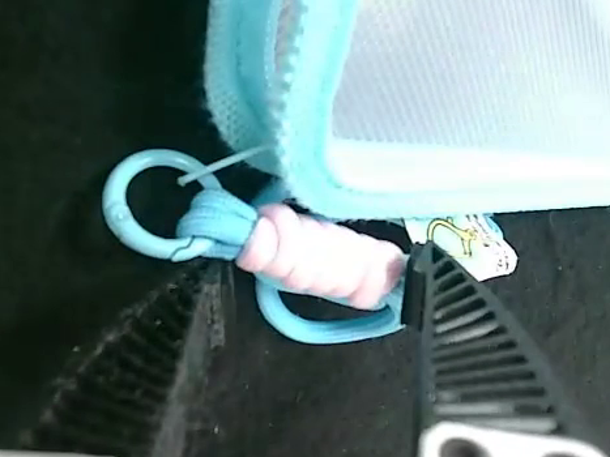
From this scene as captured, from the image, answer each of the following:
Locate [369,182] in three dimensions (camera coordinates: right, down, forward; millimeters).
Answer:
(13, -10, 122)

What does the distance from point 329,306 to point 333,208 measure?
0.153ft

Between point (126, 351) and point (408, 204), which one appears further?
point (408, 204)

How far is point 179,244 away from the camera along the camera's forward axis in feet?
0.379

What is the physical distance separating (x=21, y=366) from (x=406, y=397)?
0.382ft

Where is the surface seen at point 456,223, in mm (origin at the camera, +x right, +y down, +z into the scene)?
(39, -1, 157)

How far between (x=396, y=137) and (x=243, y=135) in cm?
5.2

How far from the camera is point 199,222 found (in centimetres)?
11.5

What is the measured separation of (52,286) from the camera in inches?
4.55

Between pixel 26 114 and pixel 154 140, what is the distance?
2.4 centimetres

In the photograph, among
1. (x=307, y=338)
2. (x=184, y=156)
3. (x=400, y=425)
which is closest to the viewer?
(x=184, y=156)

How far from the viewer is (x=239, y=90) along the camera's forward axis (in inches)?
4.42

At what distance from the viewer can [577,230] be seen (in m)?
0.217

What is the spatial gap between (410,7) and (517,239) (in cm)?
9.1

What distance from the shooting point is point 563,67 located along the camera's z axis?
0.181 meters

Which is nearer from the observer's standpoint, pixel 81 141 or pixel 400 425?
pixel 81 141

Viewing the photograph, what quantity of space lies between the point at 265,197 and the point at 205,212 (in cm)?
1.9

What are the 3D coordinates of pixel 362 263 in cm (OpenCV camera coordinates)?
(1.2, 0.7, 12.8)

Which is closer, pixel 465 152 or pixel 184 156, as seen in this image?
pixel 184 156

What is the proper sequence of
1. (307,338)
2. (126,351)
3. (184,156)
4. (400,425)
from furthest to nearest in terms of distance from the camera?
1. (400,425)
2. (307,338)
3. (184,156)
4. (126,351)

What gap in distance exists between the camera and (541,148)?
185mm

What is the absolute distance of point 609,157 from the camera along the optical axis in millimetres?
205

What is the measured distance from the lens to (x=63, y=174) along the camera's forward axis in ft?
0.359
